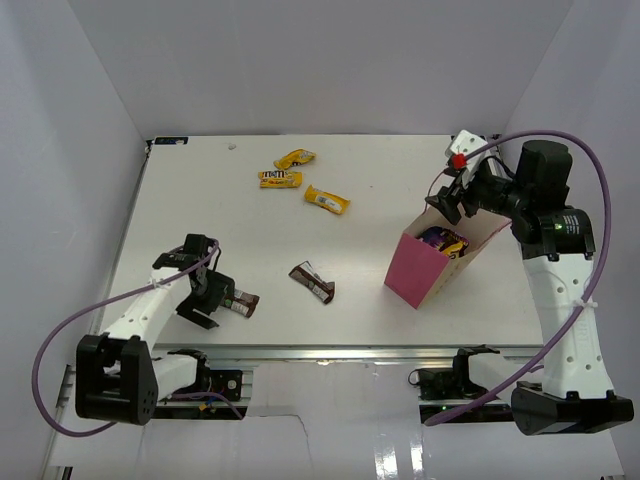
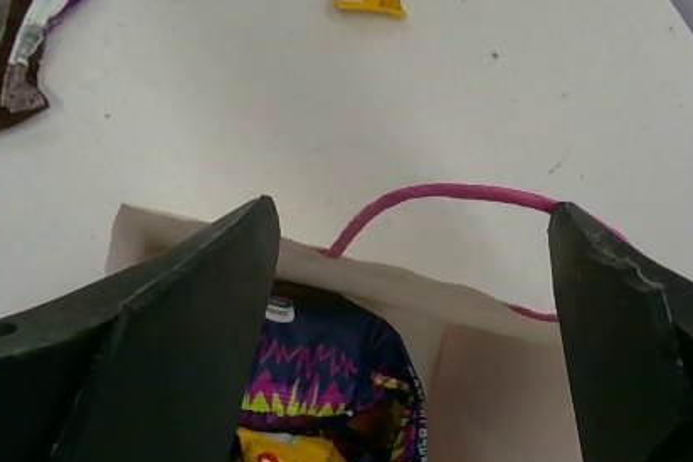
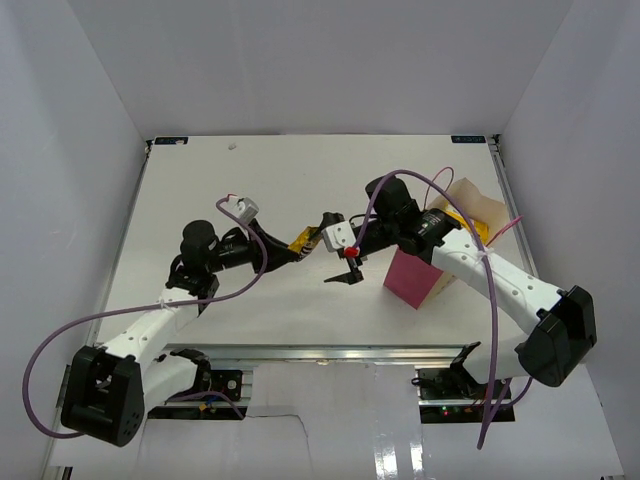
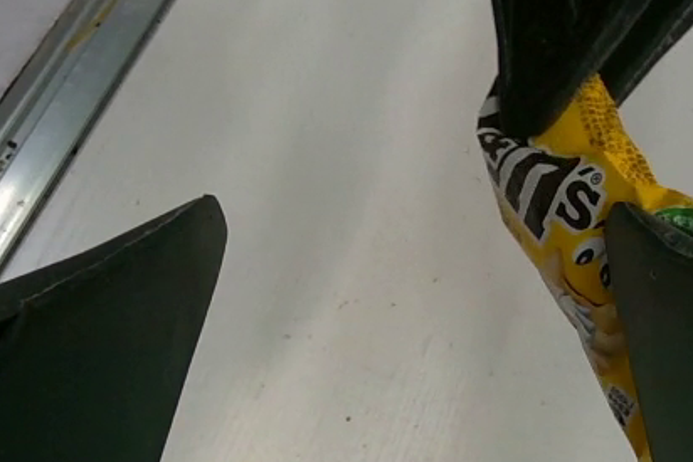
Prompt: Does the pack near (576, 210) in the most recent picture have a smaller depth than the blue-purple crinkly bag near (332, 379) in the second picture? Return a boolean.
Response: True

